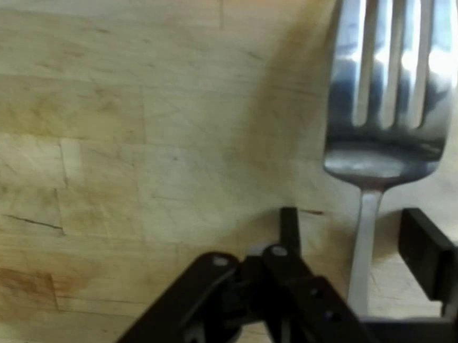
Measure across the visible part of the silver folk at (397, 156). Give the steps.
Real size ≈ 4.0 cm
Edge pixels: (323, 151), (441, 160)
Apparent size = √((441 - 323)² + (160 - 151)²) = 118 px
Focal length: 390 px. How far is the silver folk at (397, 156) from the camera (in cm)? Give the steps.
Depth = focal length · real size / apparent size = 390 · 4.0 / 118 = 13.2 cm
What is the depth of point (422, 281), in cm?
14.1
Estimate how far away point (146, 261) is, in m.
0.183
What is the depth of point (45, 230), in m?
0.177
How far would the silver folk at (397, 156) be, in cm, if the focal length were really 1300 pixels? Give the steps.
Depth = focal length · real size / apparent size = 1300 · 4.0 / 118 = 44.1 cm
